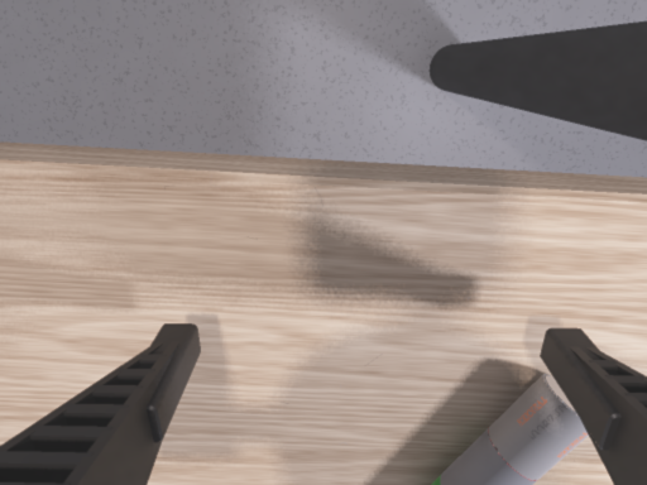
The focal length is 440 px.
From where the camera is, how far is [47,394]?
0.156 meters

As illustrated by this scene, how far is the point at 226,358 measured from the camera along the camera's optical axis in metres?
0.151

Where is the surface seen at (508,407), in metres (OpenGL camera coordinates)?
(0.067, -0.059, -0.160)

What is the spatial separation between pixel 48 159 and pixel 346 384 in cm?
11.8

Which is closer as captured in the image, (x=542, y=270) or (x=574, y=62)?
(x=542, y=270)

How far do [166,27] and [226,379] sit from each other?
2.980ft

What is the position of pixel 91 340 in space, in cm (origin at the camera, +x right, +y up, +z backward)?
(-7.7, -3.3, -14.8)

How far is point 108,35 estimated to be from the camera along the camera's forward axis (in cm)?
88.3

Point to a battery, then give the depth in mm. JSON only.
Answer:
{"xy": [521, 441], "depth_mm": 143}

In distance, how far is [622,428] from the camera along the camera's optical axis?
94 millimetres

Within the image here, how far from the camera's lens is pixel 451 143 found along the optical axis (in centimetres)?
96.7

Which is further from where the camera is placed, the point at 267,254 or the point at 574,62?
the point at 574,62

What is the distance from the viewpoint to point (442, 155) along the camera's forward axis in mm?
978

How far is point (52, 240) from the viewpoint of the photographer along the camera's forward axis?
13.4 centimetres

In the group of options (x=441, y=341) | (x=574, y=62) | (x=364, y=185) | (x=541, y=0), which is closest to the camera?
(x=364, y=185)

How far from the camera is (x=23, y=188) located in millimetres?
128

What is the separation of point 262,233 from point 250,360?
4.7cm

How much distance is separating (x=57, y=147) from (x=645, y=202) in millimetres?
184
